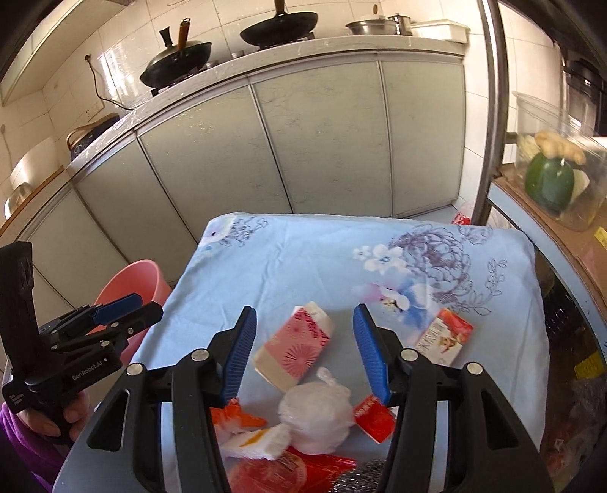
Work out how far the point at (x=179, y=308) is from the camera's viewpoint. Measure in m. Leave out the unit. 0.299
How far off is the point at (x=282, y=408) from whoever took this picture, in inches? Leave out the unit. 5.7
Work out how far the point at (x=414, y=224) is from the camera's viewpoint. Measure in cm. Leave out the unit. 28.4
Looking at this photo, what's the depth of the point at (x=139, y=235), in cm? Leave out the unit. 77.3
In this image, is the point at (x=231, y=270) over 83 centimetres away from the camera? nope
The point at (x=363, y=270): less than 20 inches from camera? yep
